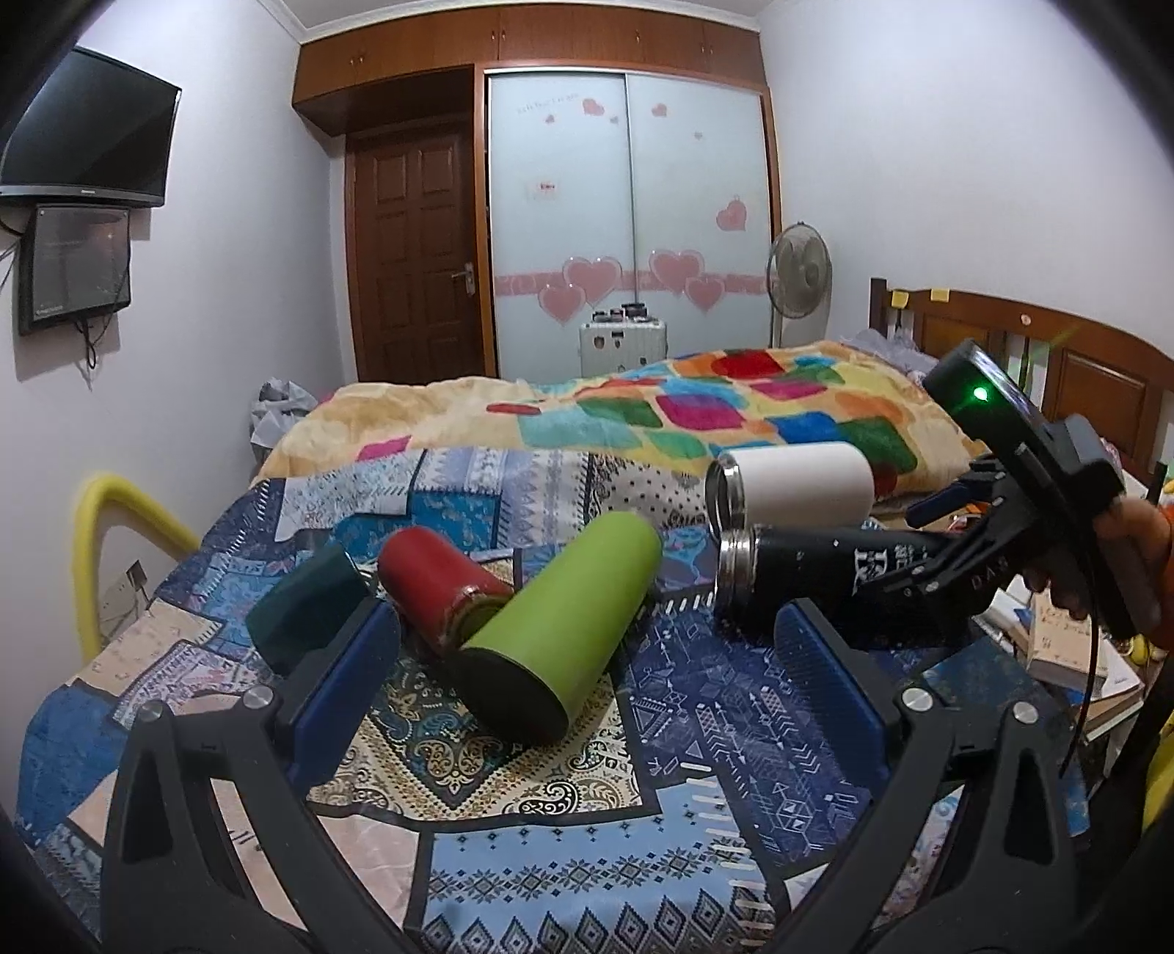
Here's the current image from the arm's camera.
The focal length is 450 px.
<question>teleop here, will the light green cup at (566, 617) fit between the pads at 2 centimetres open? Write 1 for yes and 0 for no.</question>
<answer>0</answer>
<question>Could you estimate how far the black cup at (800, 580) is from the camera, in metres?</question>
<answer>about 0.244 metres</answer>
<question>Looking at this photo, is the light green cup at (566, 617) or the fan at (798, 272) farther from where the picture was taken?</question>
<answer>the fan</answer>
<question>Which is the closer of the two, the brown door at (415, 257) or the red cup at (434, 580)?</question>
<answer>the red cup</answer>
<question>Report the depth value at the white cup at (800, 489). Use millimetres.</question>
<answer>about 325 millimetres</answer>
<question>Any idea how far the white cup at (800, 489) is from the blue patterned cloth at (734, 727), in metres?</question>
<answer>about 0.196 metres</answer>
